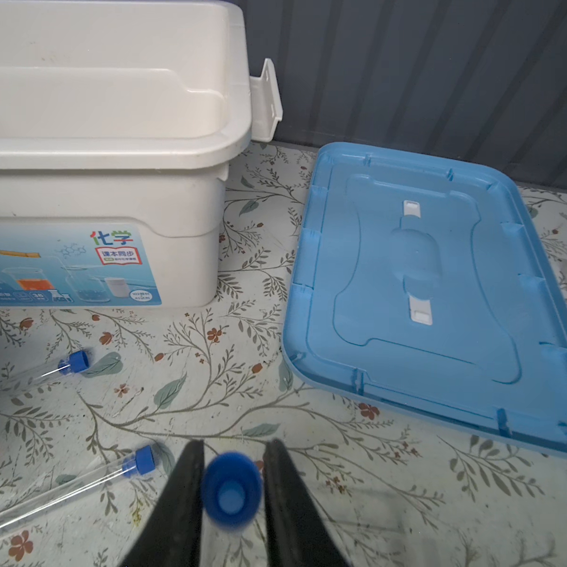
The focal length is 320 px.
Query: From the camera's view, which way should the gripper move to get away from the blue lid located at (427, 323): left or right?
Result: Left
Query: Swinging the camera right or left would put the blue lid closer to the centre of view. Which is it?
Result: Right
